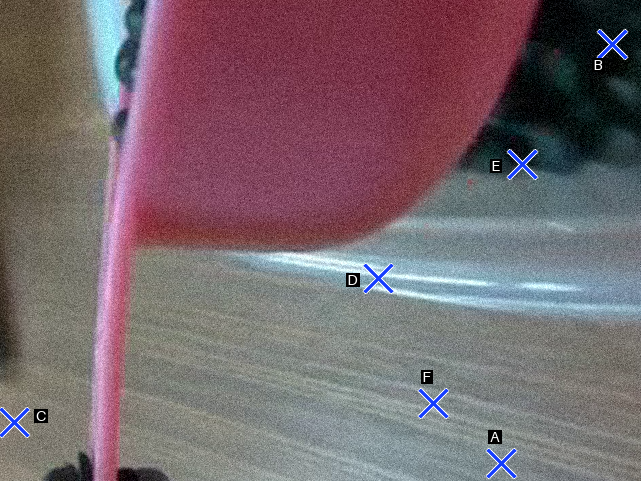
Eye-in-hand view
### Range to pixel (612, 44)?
0.139m

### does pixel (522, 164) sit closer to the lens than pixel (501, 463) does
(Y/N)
Y

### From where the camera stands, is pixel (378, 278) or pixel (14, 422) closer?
pixel (378, 278)

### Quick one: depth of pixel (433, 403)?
0.228m

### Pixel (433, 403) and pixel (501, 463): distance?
0.020m

